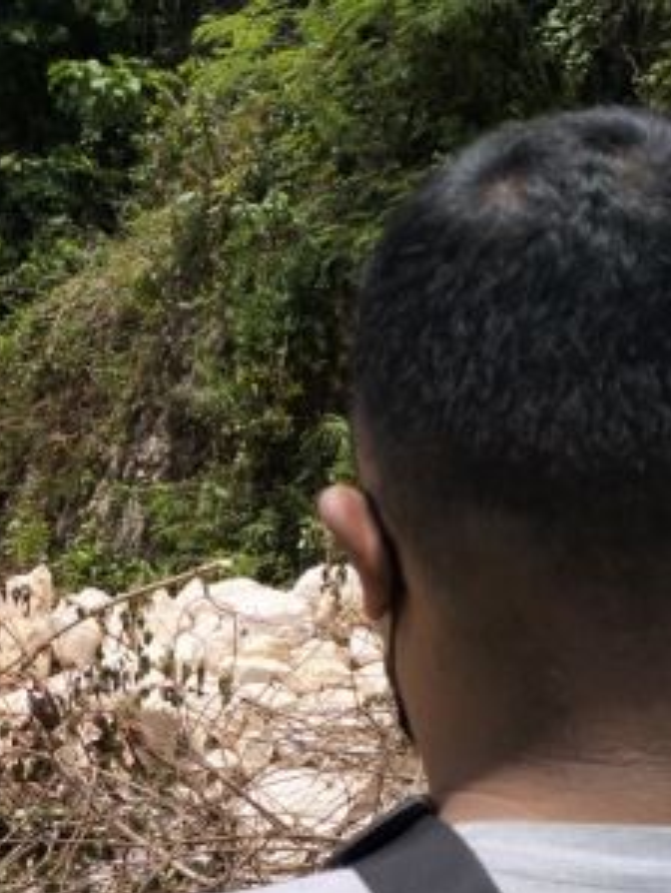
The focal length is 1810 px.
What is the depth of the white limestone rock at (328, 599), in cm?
450.4
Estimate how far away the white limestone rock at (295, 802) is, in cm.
319.9
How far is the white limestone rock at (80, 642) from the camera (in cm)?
432.8
